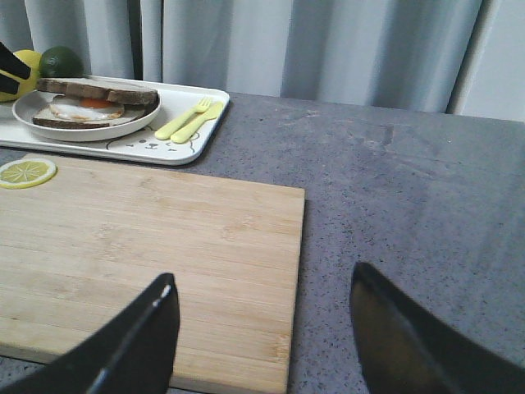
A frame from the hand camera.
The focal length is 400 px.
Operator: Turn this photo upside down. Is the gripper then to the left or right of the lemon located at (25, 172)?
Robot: left
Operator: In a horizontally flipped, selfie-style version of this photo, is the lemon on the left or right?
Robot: right
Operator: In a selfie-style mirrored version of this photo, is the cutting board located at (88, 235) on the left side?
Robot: no
